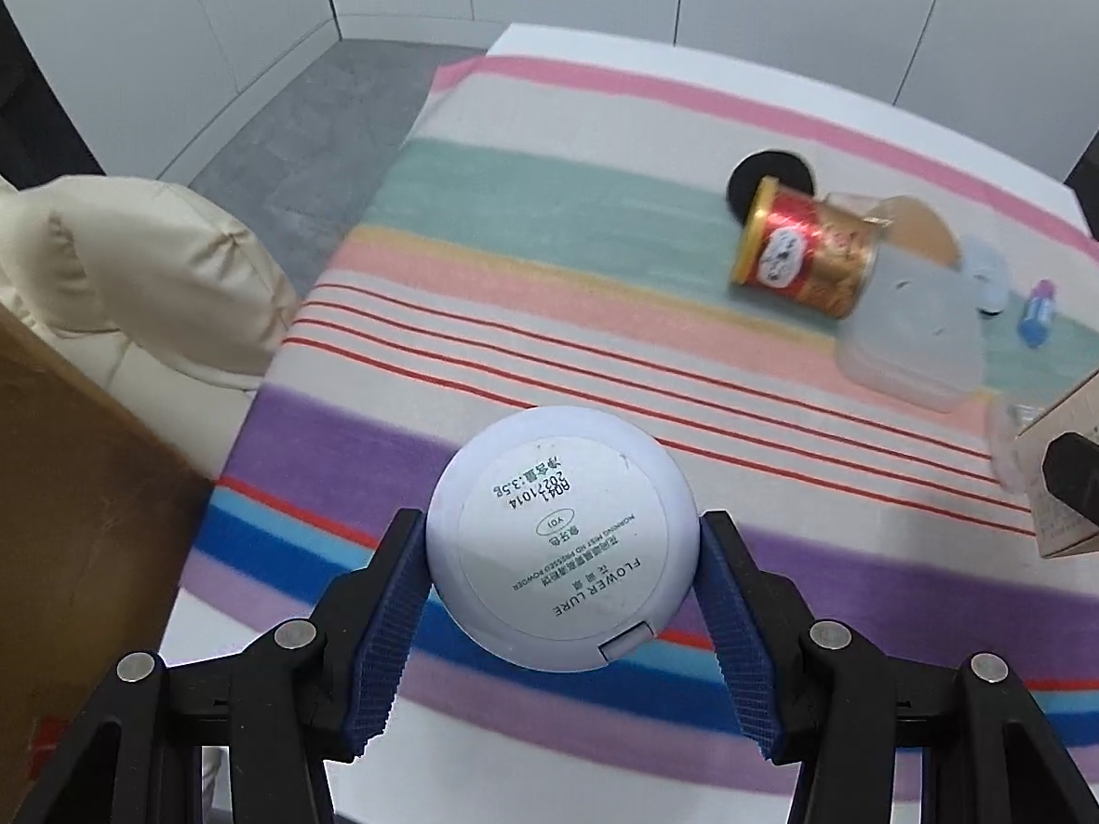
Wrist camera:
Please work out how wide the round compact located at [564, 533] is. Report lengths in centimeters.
roughly 5.5 centimeters
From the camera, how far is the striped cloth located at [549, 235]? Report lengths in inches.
roughly 11.9 inches
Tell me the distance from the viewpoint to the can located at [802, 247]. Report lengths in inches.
roughly 9.5 inches
